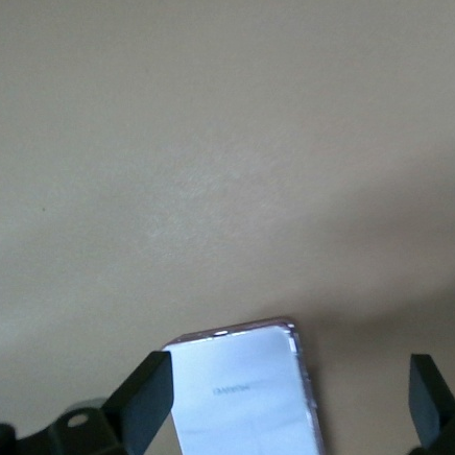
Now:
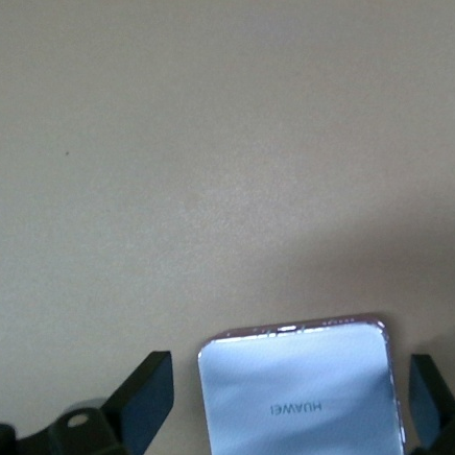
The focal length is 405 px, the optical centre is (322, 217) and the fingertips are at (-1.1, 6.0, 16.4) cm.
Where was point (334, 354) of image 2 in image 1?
[254, 350]
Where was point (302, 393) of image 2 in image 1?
[234, 378]
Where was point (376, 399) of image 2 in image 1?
[286, 380]
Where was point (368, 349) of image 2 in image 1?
[278, 345]
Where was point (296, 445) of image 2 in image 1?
[233, 415]
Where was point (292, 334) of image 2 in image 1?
[224, 337]
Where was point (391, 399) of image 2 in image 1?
[297, 379]
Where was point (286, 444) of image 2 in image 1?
[225, 417]
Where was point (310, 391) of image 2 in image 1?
[239, 377]
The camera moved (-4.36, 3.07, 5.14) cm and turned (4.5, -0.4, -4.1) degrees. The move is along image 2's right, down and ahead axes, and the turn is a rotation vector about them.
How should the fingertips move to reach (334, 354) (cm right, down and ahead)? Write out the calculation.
In image 1: (254, 350)
Lens distortion: small
With the camera's turn undone = (254, 350) rotated by (-4.5, 0.4, 4.1) degrees = (244, 381)
Shift in x = 244 − 334 = -90 px
Pixels from centre = 244 − 322 = -78 px
Depth = (focal length × move right − pixels from centre × move ahead) / shift = (405 × (-4.36) − (-78) × 5.14) / (-90) = (-1765.8 − (-400.92)) / (-90) = -1364.88 / (-90) = 15.2 cm
Right of the camera = (x − centre x) × depth / focal length = (334 − 322) × 15.2 / 405 = 0.5 cm
Down from the camera = (y − centre y) × depth / focal length = (354 − 217) × 15.2 / 405 = 5.1 cm
From the fingertips = (right, down, depth) − fingertips = (0.5, 5.1, 15.2) − (-1.1, 6.0, 16.4) = (1.6, -0.9, -1.2) cm
Between the fingers? yes
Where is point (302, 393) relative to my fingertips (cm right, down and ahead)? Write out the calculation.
In image 1: (234, 378)
Lens distortion: small
With the camera's turn undone = (234, 378) rotated by (-4.5, 0.4, 4.1) degrees = (221, 409)
Shift in x = 221 − 302 = -81 px
Pixels from centre = 221 − 322 = -101 px
Depth = (focal length × move right − pixels from centre × move ahead) / shift = (405 × (-4.36) − (-101) × 5.14) / (-81) = (-1765.8 − (-519.14)) / (-81) = -1246.66 / (-81) = 15.4 cm
Right of the camera = (x − centre x) × depth / focal length = (302 − 322) × 15.4 / 405 = -0.8 cm
Down from the camera = (y − centre y) × depth / focal length = (393 − 217) × 15.4 / 405 = 6.7 cm
From the fingertips = (right, down, depth) − fingertips = (-0.8, 6.7, 15.4) − (-1.1, 6.0, 16.4) = (0.3, 0.7, -1.0) cm
Between the fingers? yes
